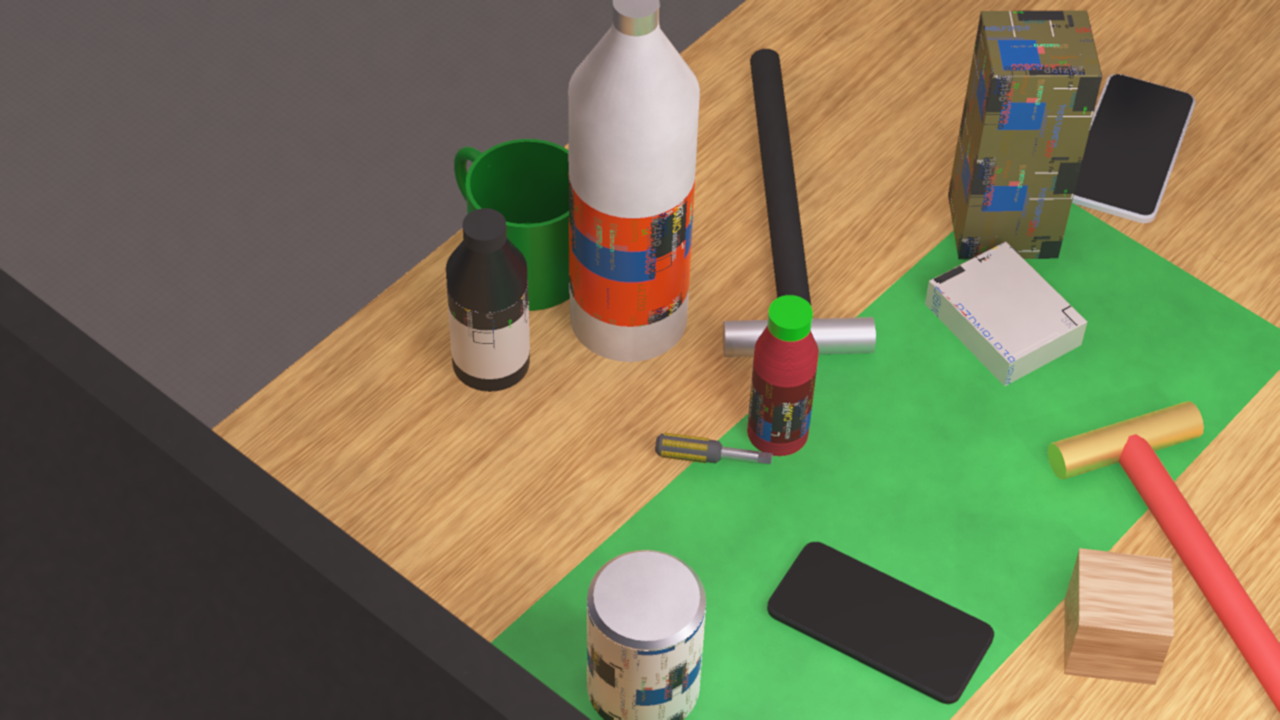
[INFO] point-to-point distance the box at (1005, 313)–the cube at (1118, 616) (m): 0.29
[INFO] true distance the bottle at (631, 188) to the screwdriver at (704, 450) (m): 0.20
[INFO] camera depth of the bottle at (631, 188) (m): 1.52
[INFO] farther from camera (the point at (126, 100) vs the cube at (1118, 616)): point at (126, 100)
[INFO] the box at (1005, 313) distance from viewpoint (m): 1.67
